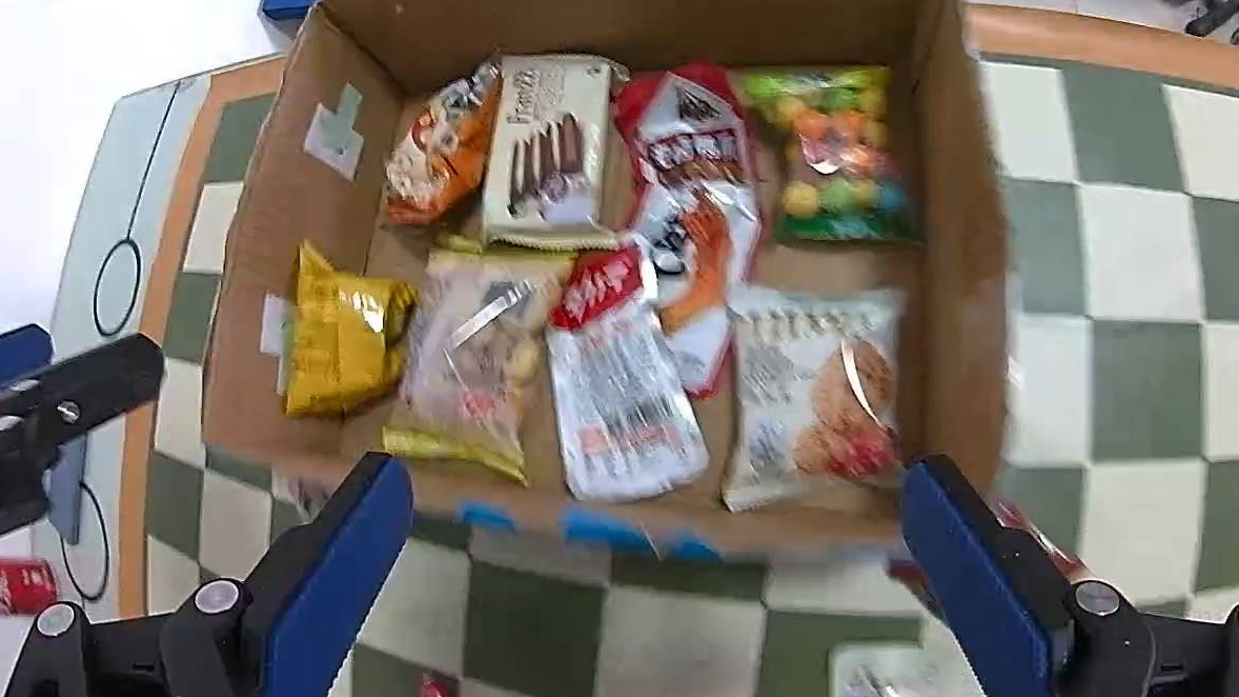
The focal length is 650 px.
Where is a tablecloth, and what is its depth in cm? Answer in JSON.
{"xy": [1175, 240], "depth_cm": 26.5}
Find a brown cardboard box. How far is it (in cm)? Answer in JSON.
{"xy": [970, 198], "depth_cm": 21.8}
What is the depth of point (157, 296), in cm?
43.0
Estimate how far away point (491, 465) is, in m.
0.297
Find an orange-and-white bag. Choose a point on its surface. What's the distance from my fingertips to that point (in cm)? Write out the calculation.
Where the fingertips would meet: pixel (654, 460), depth ≈ 12.9 cm
Orange-and-white bag: pixel (439, 156), depth ≈ 32.9 cm
Ahead = object depth - fingertip depth = 32.9 - 12.9 = 20.0 cm
Right of the fingertips ≈ -11.2 cm
Down from the fingertips ≈ -10.2 cm
Total distance = sqrt(ahead^2 + right^2 + down^2) = sqrt(20.0^2 + (-11.2)^2 + (-10.2)^2) = 25.1 cm
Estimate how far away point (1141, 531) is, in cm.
23.5
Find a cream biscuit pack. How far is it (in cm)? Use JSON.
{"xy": [549, 156], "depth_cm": 32.1}
